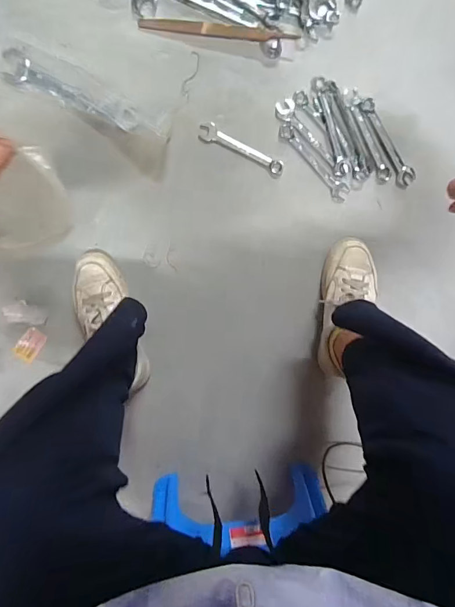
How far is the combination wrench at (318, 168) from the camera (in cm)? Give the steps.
Edges: (279, 125), (344, 199)
Actual size across the view ≈ 16.1 cm
Size in the image = √((344 - 279)² + (199 - 125)²) = 98 px
Focal length ≈ 370 px
Depth = focal length · actual size / size in the image = 370 · 16.1 / 98 = 60.8 cm
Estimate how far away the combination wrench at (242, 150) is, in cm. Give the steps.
Edges: (199, 127), (281, 174)
Actual size across the view ≈ 15.3 cm
Size in the image = √((281 - 199)² + (174 - 127)²) = 95 px
Depth = focal length · actual size / size in the image = 370 · 15.3 / 95 = 59.6 cm
